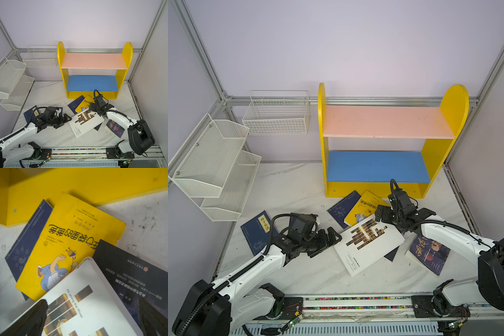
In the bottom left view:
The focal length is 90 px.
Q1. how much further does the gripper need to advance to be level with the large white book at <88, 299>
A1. 2.4cm

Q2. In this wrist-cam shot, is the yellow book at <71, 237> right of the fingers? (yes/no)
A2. no

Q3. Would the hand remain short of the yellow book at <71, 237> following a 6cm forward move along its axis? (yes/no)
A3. yes

